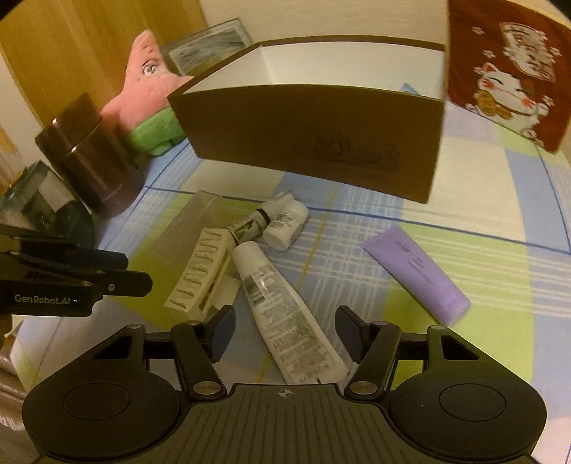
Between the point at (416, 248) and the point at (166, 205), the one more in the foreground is the point at (416, 248).
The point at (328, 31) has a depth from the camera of 0.456 m.
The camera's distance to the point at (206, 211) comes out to 0.241 m.
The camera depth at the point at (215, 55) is 0.485 m.
